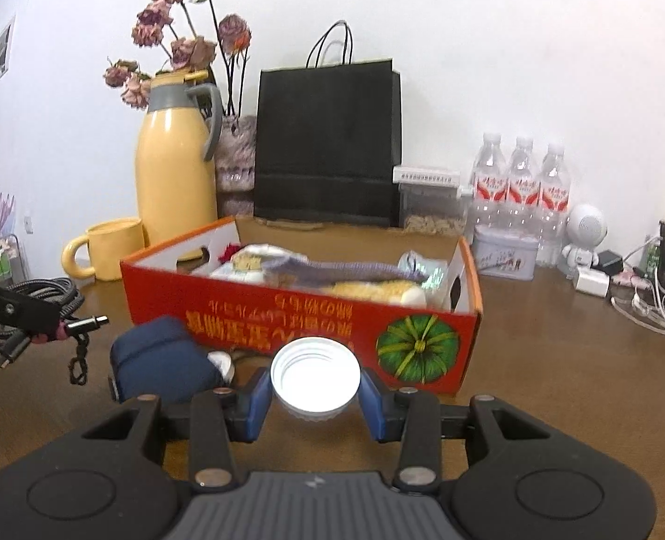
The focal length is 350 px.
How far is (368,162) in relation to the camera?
0.55 metres

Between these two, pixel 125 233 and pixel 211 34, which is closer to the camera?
pixel 125 233

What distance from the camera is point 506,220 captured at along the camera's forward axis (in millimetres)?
564

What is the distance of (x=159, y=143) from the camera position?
1.569 ft

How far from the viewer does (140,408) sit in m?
0.08

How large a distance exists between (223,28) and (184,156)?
0.790 feet

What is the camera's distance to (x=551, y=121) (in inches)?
20.60

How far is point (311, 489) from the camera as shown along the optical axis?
5.1 centimetres

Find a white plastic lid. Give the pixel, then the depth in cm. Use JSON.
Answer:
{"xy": [316, 375], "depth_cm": 14.0}

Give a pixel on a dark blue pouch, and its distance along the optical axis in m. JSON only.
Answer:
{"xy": [164, 357], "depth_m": 0.218}

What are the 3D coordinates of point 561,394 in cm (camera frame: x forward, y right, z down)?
(23.8, 19.8, 10.3)

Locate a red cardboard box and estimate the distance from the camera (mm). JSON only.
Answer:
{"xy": [300, 324], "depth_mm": 261}

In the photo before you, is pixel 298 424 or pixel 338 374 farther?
pixel 298 424

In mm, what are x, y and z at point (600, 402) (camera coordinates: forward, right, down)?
(221, 238, 111)

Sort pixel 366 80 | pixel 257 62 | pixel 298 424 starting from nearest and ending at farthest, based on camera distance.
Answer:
pixel 298 424
pixel 366 80
pixel 257 62

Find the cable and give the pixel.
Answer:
[67, 292]

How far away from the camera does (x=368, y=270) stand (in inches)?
12.08

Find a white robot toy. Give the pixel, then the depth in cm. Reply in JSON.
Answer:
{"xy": [584, 240], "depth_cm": 51.0}

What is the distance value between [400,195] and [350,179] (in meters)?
0.09

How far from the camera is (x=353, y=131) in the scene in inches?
21.51

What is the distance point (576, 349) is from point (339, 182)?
0.44 metres

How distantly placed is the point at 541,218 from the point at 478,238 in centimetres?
15.4
